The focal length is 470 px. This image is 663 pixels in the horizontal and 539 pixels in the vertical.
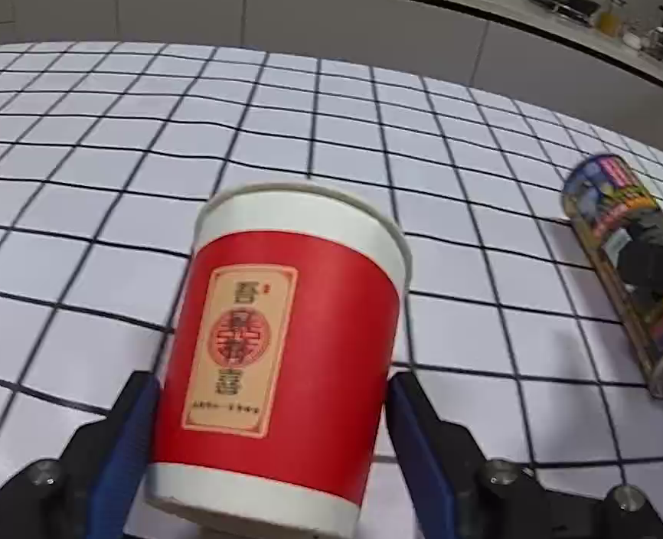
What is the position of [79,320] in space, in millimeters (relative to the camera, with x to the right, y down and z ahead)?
(-94, 20, 158)

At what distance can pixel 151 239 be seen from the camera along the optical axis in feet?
0.638

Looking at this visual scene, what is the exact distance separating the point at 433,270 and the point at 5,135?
0.878 feet

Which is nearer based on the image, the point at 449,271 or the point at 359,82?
the point at 449,271

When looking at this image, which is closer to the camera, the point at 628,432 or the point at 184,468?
the point at 184,468

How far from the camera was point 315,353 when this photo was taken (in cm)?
9.8

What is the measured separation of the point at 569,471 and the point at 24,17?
6.086ft

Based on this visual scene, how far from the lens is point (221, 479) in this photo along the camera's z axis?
85mm

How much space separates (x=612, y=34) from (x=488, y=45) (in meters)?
0.766

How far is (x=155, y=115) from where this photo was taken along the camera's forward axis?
27.4 cm

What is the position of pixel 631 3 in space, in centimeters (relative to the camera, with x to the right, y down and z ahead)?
(145.7, -120.5, 159.8)

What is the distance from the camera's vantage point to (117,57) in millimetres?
342

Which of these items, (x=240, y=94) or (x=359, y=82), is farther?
(x=359, y=82)

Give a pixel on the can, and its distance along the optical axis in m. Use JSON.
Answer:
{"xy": [615, 211], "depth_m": 0.206}

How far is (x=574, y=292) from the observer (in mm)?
222

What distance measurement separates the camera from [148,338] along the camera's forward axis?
0.522ft

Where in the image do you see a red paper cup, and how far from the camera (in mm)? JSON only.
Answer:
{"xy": [283, 367], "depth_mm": 95}

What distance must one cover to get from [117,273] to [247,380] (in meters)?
0.111

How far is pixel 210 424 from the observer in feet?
0.297
